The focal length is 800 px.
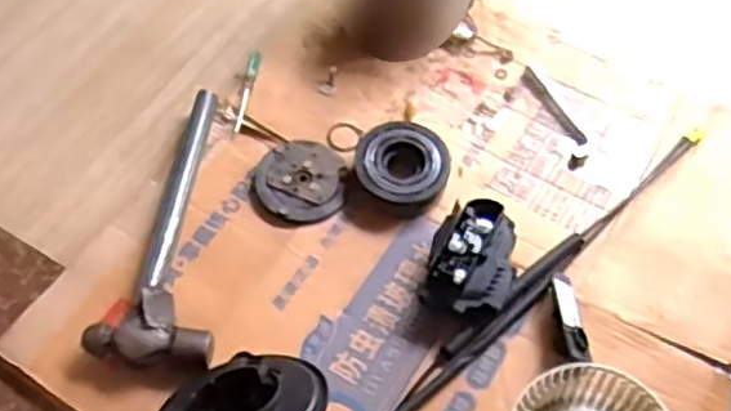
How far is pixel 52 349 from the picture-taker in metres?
0.787

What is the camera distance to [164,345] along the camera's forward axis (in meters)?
0.752

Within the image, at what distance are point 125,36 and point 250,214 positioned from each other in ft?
1.080

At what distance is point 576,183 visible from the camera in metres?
0.899

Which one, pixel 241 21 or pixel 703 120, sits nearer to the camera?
pixel 703 120

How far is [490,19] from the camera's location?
104.4 centimetres

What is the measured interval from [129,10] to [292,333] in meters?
0.515

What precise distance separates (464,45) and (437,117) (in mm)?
130

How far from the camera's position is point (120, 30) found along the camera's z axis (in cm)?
103.4

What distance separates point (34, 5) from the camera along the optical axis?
1048mm

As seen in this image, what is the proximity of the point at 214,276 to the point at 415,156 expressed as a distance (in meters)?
0.253

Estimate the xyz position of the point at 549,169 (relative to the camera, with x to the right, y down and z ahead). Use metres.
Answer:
(0.209, -0.041, 0.910)

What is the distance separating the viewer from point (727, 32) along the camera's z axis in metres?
1.053

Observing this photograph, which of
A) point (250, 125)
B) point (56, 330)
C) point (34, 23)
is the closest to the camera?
point (56, 330)

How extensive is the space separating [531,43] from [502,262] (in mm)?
354

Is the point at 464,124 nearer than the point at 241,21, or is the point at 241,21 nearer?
the point at 464,124

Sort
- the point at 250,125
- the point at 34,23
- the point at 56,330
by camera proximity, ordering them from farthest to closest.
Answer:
the point at 34,23 > the point at 250,125 > the point at 56,330

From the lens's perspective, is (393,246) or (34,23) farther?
(34,23)

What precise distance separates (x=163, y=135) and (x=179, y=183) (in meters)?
0.093

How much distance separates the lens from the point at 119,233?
2.778ft

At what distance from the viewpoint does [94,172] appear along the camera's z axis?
3.000 ft

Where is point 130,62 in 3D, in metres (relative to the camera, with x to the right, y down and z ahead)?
(-0.292, -0.178, 1.005)

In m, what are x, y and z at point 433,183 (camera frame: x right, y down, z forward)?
(0.073, -0.023, 0.861)
